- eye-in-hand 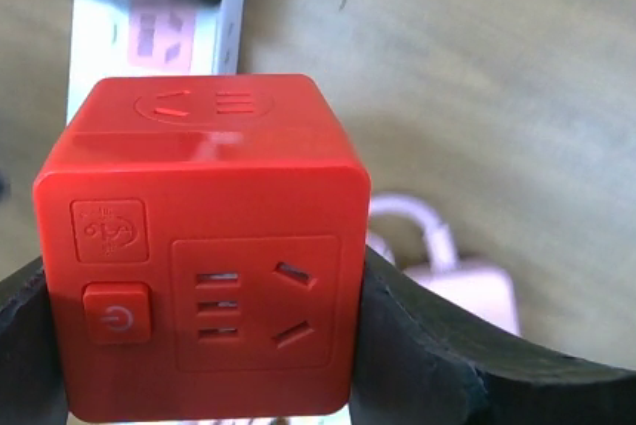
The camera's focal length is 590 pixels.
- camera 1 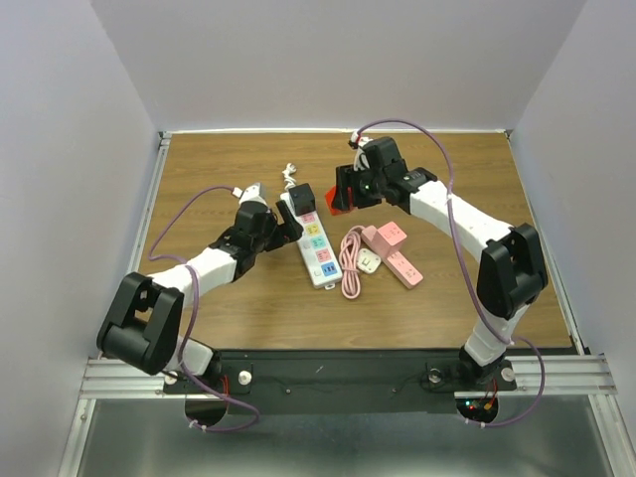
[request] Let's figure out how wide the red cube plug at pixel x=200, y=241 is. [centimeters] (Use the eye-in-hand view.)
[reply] 5.8 cm
